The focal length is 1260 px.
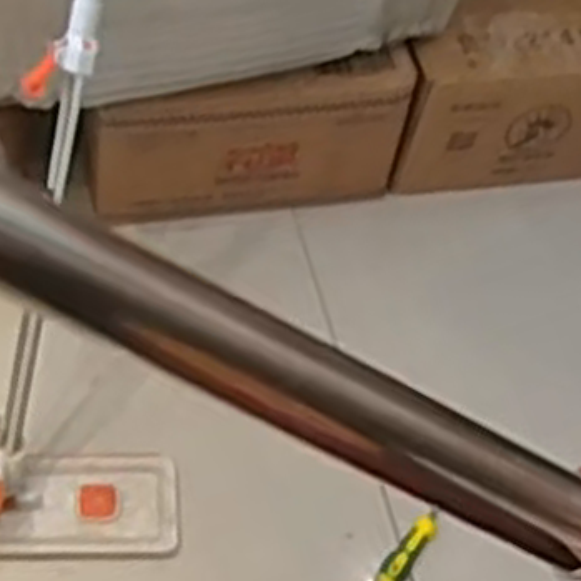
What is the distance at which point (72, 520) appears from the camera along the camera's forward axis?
1367 mm

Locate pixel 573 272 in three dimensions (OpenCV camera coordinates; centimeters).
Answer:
(37.6, -2.6, 171.0)

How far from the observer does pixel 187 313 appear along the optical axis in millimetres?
254

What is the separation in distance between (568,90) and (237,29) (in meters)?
0.47

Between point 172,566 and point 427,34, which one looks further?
point 427,34

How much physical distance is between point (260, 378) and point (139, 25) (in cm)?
111.2

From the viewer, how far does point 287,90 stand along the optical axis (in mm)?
1496

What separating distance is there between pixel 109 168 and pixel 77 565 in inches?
18.39

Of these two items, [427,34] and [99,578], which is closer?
[99,578]

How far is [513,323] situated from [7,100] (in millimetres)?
778

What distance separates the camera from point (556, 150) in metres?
1.66

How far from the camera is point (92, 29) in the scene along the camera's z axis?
117.6 cm

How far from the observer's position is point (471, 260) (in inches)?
69.75

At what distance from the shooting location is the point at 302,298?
1.55 meters

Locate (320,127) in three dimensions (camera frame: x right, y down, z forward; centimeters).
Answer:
(3.7, -20.0, 153.8)

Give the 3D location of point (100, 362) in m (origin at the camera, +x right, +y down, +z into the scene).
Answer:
(-0.211, 0.079, 1.407)

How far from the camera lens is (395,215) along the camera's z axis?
1.79 metres

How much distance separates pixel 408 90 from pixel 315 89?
11.6 centimetres

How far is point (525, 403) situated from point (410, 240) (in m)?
0.28

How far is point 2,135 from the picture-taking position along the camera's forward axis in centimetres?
141.3

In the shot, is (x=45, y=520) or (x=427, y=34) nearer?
(x=45, y=520)
